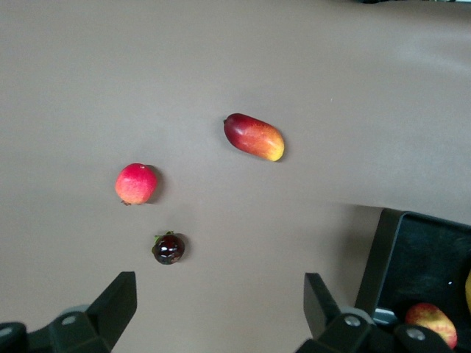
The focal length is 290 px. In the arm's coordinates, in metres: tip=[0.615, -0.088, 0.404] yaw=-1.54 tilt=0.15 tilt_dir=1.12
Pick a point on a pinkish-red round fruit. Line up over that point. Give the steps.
Pinkish-red round fruit: at (136, 182)
Going straight down, the gripper lands at: (261, 206)
Offset right in the picture ≈ -0.229 m
Offset up in the picture ≈ 0.055 m
Picture right, in the arm's axes = (cos(yaw), sin(yaw)) = (cos(-1.54), sin(-1.54)) = (0.031, -1.000)
Picture up, in the arm's axes = (-sin(yaw), cos(yaw)) = (1.000, 0.031)
Move = offset right * picture right + offset up * picture up = -0.229 * (0.031, -1.000) + 0.055 * (1.000, 0.031) = (0.048, 0.231) m
Goal = tip + move = (0.615, -0.088) + (0.048, 0.231) = (0.663, 0.143) m
Length of the move = sqrt(0.048^2 + 0.231^2) = 0.236 m
Already lined up (within 0.02 m)? 0.236 >= 0.02, so no
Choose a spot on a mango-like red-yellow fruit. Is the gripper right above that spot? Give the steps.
Mango-like red-yellow fruit: at (249, 134)
Going straight down, the gripper lands at: (261, 206)
Offset right in the picture ≈ -0.016 m
Offset up in the picture ≈ 0.137 m
Picture right, in the arm's axes = (cos(yaw), sin(yaw)) = (cos(-1.54), sin(-1.54)) = (0.031, -1.000)
Picture up, in the arm's axes = (-sin(yaw), cos(yaw)) = (1.000, 0.031)
Move = offset right * picture right + offset up * picture up = -0.016 * (0.031, -1.000) + 0.137 * (1.000, 0.031) = (0.137, 0.020) m
Goal = tip + move = (0.615, -0.088) + (0.137, 0.020) = (0.752, -0.068) m
Length of the move = sqrt(0.137^2 + 0.020^2) = 0.138 m
Lined up (within 0.02 m)? 0.138 >= 0.02, so no
